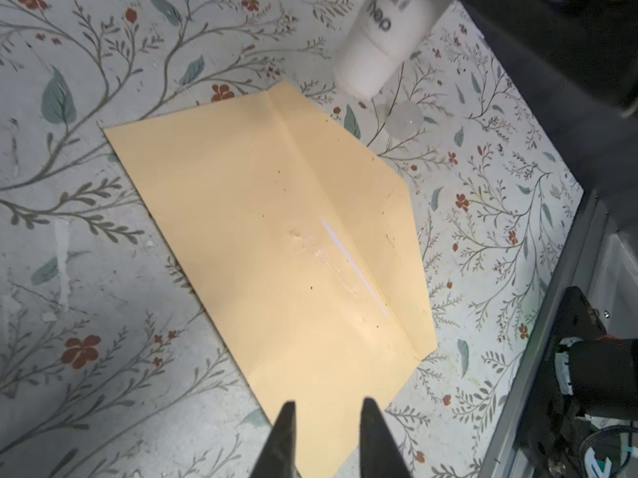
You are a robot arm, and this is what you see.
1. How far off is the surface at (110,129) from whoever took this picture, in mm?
Somewhere near 181 mm.
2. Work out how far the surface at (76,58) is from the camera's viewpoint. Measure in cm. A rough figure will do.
Roughly 19 cm.
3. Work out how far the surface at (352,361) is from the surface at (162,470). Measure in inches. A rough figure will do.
~4 in
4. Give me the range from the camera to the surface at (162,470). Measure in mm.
I'd say 155 mm.
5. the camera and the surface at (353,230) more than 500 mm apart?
no
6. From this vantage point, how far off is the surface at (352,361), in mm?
Approximately 211 mm.
